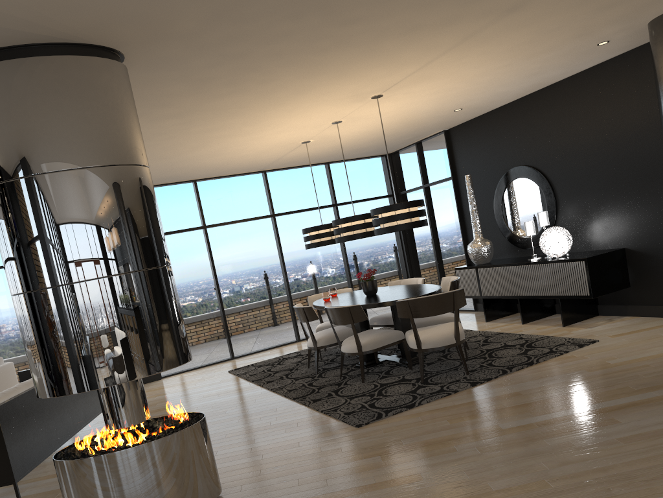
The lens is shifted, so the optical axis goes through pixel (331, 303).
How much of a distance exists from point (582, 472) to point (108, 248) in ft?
9.20

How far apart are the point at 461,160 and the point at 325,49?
4.75 m

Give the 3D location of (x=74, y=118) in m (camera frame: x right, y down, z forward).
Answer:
(-1.37, -0.99, 3.05)

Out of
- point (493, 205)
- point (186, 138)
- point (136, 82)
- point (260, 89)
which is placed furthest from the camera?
point (493, 205)

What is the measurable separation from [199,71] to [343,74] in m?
1.25

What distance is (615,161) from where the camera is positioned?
6.11 meters

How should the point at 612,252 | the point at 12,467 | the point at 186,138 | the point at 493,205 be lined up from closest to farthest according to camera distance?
1. the point at 12,467
2. the point at 186,138
3. the point at 612,252
4. the point at 493,205

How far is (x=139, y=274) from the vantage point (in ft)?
10.6

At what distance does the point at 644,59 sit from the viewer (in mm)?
5592

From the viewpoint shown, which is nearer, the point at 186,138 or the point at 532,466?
the point at 532,466

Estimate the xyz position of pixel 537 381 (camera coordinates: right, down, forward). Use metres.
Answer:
(1.69, 0.64, 4.68)

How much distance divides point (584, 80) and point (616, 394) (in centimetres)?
384

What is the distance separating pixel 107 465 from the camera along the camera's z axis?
317 centimetres

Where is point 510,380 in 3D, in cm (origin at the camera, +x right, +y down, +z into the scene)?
(152, 65, 486)

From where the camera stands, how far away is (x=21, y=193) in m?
3.01

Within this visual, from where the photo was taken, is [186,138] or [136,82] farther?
[186,138]

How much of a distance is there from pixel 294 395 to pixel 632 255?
12.9 ft

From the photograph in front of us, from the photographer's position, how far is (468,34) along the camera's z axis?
13.9 feet

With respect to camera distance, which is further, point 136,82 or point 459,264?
point 459,264

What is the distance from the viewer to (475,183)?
26.6 ft

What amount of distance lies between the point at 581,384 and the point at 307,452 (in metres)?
2.16

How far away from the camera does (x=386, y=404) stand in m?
4.83

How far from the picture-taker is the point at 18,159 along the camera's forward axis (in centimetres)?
299
